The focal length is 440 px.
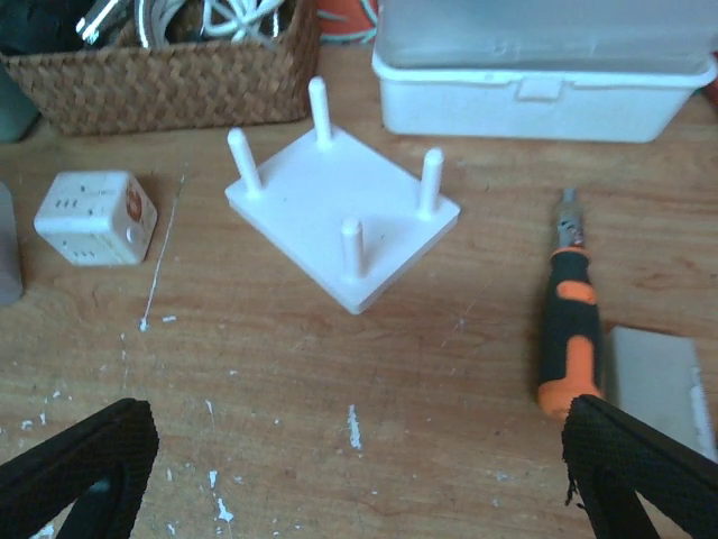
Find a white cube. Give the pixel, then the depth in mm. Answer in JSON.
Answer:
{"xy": [95, 217], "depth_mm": 303}

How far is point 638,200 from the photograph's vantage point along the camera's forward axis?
36.0 cm

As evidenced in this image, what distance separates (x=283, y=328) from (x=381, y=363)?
0.247ft

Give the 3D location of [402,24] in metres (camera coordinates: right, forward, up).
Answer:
(0.035, 0.326, 0.183)

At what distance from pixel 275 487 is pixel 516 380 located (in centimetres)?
16.6

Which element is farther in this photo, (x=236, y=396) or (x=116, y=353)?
(x=116, y=353)

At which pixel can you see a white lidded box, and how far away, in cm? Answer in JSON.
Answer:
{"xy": [539, 67], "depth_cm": 33.7}

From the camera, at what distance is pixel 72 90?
15.20 inches

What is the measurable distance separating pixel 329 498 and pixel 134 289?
21.4 centimetres

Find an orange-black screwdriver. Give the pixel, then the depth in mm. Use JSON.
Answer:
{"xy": [567, 326], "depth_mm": 268}

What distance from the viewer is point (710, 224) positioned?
1.128 ft

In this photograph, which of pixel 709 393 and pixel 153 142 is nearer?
pixel 709 393

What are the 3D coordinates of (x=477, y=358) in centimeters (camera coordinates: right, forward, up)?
(8.3, 29.5, -6.2)

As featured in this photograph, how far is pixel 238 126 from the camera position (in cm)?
43.1

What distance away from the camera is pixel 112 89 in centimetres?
38.3

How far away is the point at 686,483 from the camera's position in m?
0.060

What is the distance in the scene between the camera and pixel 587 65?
1.088 ft

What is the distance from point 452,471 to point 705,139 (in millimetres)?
377

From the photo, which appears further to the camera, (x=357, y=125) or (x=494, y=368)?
(x=357, y=125)

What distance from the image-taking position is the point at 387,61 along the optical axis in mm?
350

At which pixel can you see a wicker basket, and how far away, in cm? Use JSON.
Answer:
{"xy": [168, 67], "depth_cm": 36.7}
